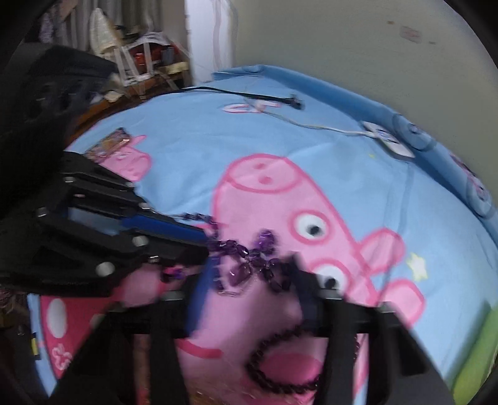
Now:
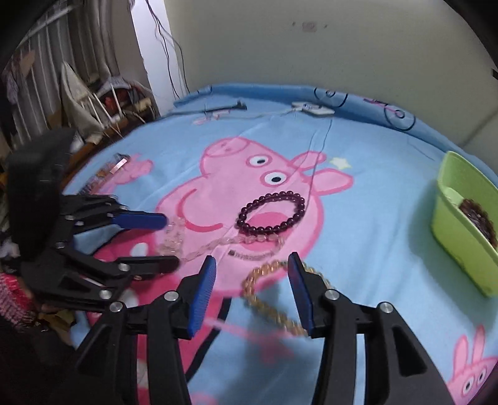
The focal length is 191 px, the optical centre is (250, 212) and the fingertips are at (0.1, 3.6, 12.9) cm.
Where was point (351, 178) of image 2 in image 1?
[422, 302]
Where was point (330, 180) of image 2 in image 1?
[403, 304]
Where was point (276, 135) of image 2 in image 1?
[341, 176]
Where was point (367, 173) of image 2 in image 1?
[440, 293]
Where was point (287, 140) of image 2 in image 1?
[356, 192]
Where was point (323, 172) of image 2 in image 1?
[398, 287]
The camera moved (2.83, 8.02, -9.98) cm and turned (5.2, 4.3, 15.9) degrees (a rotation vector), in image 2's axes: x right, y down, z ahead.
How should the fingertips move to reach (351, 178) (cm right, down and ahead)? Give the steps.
Match in image 1: (422, 302)
Lens distortion: too large to triangulate
Estimated depth ≈ 19.7 cm
Right of the camera ≈ 11.6 cm
Down from the camera ≈ -4.0 cm
From the fingertips = (right, down, depth) − fingertips = (11.6, -4.0, 19.7) − (0.1, 3.6, 12.9) = (11.5, -7.6, 6.8) cm
Between the fingers? no
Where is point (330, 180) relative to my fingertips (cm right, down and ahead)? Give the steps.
Match in image 1: (403, 304)
Lens distortion: too large to triangulate
Estimated depth ≈ 19.9 cm
Right of the camera ≈ 8.9 cm
Down from the camera ≈ -3.7 cm
From the fingertips = (right, down, depth) − fingertips = (8.9, -3.7, 19.9) − (0.1, 3.6, 12.9) = (8.8, -7.3, 7.0) cm
Between the fingers? no
